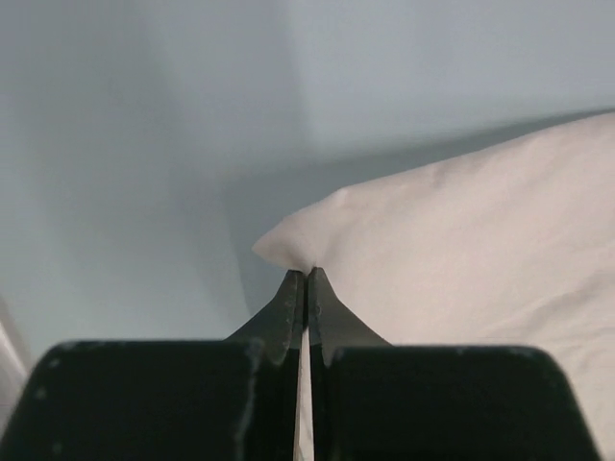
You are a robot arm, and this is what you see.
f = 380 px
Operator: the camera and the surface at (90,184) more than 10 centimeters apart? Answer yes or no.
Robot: yes
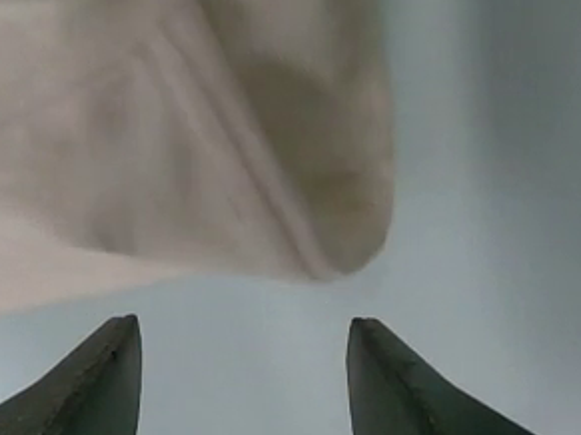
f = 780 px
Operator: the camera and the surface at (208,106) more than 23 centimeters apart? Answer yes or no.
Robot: no
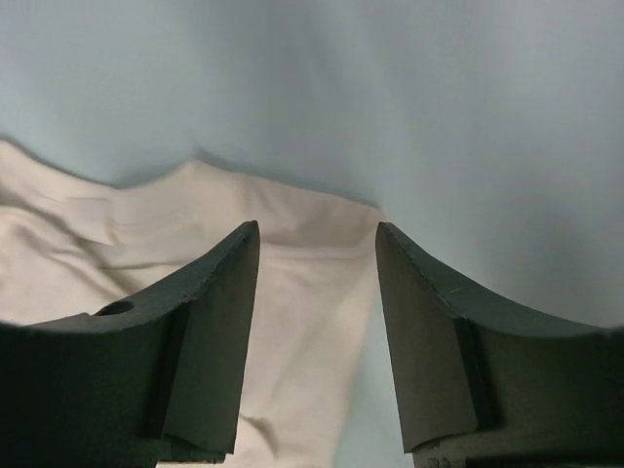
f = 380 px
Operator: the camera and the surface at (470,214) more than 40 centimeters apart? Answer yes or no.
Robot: no
